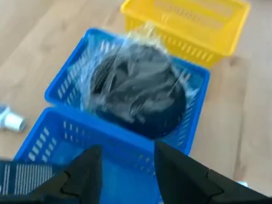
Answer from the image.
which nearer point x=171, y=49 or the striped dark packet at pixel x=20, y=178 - The striped dark packet at pixel x=20, y=178.
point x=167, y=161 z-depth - 8.8cm.
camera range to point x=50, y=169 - 18.5cm.
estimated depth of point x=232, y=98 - 32.0cm.
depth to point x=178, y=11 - 36.2cm.
